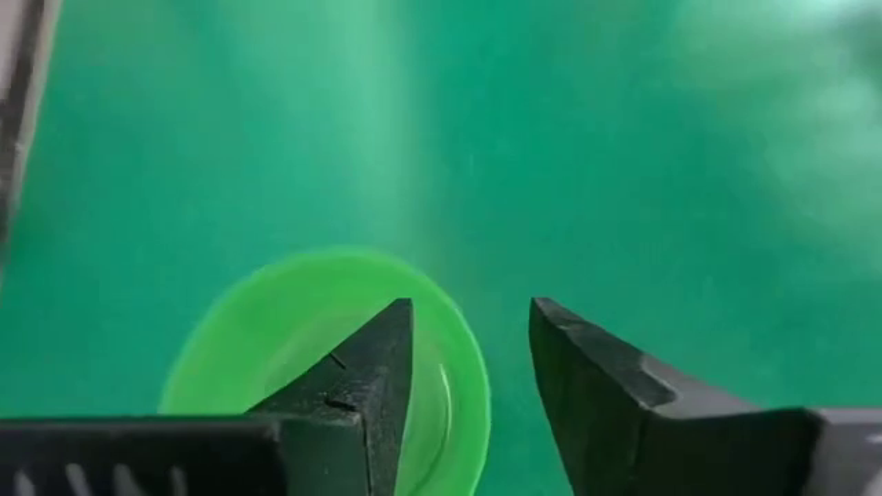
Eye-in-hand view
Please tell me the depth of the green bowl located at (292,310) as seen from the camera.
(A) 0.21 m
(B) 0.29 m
(A) 0.21 m
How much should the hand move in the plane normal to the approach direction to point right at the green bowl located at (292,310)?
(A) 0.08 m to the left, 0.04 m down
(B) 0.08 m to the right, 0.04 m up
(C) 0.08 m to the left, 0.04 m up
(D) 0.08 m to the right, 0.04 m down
(A) 0.08 m to the left, 0.04 m down
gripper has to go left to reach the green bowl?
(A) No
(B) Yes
(B) Yes
